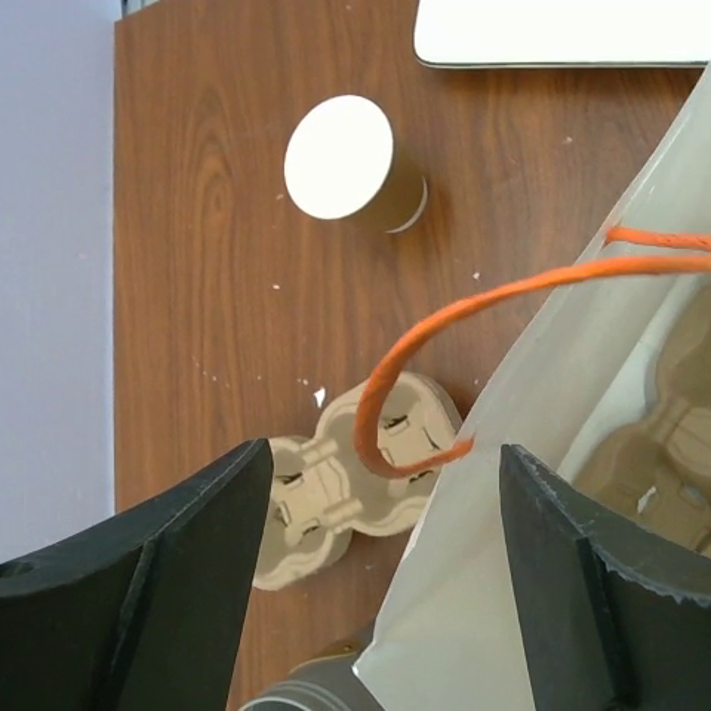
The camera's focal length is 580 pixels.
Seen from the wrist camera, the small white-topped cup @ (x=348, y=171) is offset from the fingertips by 3.6cm left.
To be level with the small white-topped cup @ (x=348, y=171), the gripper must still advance 28.7cm.
